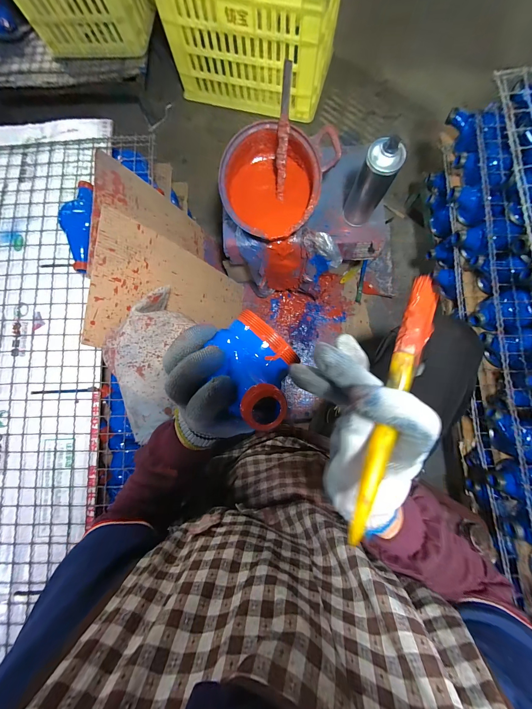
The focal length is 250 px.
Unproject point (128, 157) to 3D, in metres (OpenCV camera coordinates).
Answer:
(-0.331, -0.475, 0.601)

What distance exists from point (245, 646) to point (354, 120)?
1.341 m

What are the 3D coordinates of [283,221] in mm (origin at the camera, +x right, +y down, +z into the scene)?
(40, -300, 560)

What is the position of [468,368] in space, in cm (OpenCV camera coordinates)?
(29.7, 2.1, 36.6)

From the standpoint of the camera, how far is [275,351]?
0.711 ft

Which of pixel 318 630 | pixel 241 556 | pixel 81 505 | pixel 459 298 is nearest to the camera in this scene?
pixel 318 630

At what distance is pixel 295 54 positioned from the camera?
29.77 inches

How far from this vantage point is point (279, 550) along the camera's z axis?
9.57 inches

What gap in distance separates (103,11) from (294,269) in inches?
37.71

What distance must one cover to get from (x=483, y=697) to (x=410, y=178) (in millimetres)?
1183

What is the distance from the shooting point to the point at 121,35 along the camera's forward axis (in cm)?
77.3

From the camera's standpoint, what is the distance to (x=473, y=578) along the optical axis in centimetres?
24.8

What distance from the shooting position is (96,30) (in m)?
0.774

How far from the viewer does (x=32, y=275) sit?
0.573m

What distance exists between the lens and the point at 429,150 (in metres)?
0.881

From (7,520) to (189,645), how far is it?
0.602 metres

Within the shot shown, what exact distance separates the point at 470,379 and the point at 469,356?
0.115ft

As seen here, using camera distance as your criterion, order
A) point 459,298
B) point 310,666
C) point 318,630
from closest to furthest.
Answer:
point 310,666 → point 318,630 → point 459,298

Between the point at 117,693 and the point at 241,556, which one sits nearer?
the point at 117,693

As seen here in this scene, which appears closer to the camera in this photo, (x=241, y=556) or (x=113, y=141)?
(x=241, y=556)

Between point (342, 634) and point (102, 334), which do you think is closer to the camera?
point (342, 634)

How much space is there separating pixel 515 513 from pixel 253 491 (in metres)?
0.607

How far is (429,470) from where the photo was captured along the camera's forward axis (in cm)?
82.2
